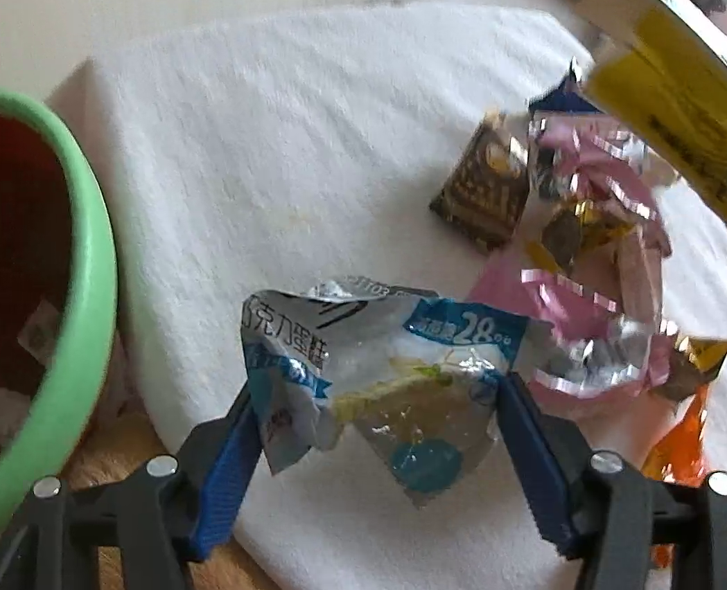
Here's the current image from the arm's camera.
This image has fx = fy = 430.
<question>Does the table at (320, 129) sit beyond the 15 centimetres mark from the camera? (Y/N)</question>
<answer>Y</answer>
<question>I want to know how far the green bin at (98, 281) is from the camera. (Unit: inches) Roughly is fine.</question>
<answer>Maybe 6 inches.</answer>
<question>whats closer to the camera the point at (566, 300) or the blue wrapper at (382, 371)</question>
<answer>The blue wrapper at (382, 371) is in front.</answer>
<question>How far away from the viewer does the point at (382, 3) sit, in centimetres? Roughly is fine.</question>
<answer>The depth is 103 centimetres.</answer>
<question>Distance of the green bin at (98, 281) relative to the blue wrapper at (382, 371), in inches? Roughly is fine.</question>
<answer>5 inches or so.</answer>
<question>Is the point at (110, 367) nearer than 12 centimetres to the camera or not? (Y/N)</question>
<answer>N</answer>
